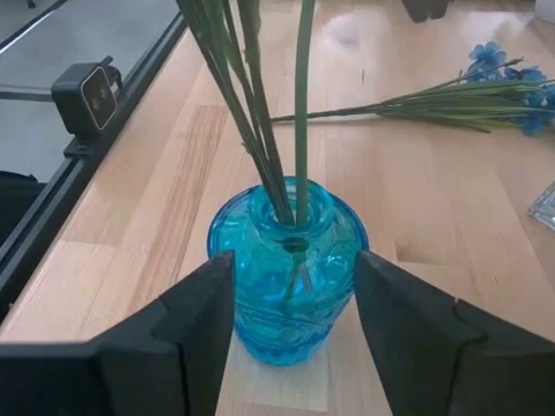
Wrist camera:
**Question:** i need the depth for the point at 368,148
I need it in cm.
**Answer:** Around 33.2 centimetres.

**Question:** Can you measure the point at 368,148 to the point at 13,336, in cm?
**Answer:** Around 29.0 centimetres, point to point.

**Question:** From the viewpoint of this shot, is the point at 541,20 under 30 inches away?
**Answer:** Yes

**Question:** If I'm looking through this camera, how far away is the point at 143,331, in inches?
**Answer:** 2.4 inches or so.

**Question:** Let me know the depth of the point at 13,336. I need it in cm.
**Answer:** The depth is 20.4 centimetres.

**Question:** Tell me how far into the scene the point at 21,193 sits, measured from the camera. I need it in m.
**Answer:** The camera is 0.497 metres from the point at 21,193.

